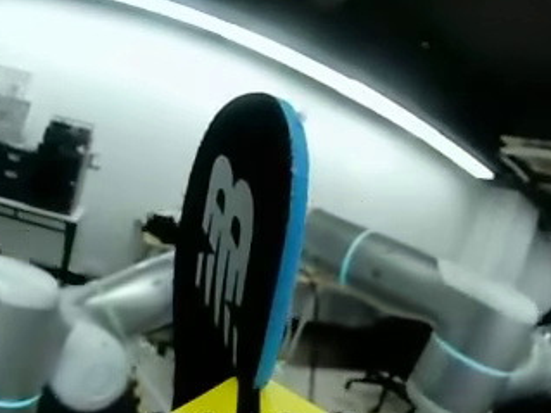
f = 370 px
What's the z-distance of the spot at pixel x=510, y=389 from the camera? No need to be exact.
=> 37 centimetres.
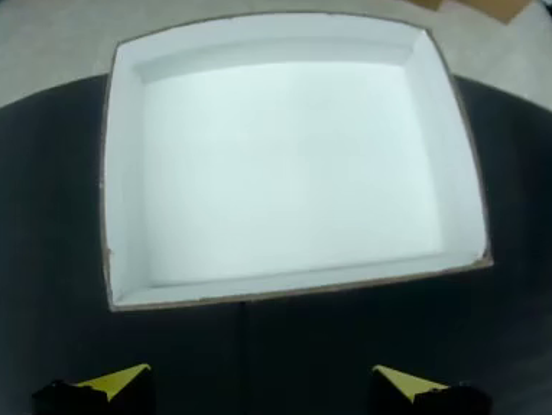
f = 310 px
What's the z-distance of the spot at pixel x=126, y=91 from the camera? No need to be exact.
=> 31 centimetres.
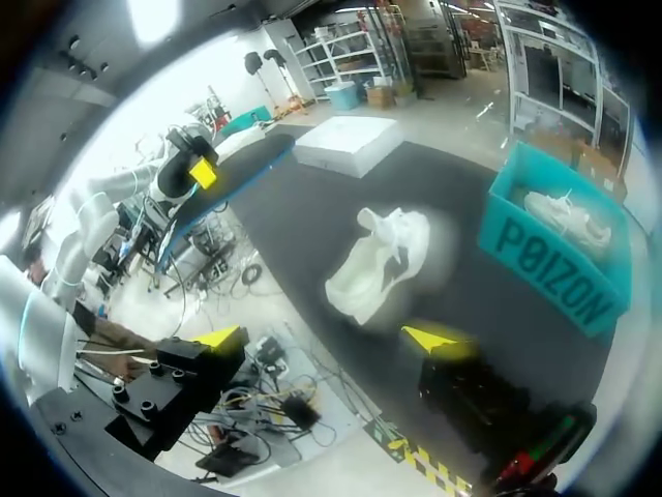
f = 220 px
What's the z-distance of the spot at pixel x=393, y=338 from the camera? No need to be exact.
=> 38 centimetres.
